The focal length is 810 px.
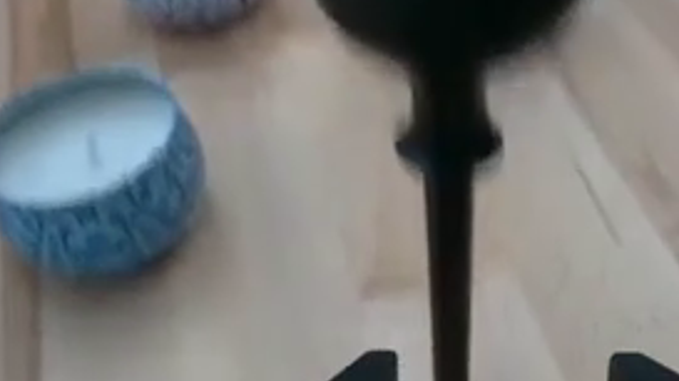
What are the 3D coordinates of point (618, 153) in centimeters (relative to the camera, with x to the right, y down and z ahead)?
(10.0, -1.3, 28.1)

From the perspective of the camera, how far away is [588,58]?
0.317 metres

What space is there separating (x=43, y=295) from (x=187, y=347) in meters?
0.054

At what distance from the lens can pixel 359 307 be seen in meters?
0.251

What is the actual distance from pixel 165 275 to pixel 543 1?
21.4cm

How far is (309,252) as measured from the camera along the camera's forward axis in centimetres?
26.7

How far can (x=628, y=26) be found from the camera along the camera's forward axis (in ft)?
1.076

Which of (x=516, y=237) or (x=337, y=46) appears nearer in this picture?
(x=516, y=237)

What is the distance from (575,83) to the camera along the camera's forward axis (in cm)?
30.7

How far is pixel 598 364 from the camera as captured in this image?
22.7cm

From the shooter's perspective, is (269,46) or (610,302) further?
(269,46)

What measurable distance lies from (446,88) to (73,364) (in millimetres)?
203

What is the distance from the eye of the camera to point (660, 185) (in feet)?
0.881

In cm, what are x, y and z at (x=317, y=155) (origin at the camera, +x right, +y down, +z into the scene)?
(-0.7, -1.2, 29.6)

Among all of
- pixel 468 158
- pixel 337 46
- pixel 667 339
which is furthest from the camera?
pixel 337 46

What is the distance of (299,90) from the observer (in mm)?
321

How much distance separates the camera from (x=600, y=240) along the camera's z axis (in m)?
0.256

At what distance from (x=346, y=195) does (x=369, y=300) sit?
1.76 inches

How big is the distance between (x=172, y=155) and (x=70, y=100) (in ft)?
0.166

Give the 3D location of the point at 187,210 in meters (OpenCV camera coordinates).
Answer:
(-0.046, 0.007, 0.260)

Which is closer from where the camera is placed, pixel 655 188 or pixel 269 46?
pixel 655 188

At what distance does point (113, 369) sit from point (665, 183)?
0.624 ft

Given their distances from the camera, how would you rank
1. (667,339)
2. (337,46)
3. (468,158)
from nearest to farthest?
(468,158) < (667,339) < (337,46)
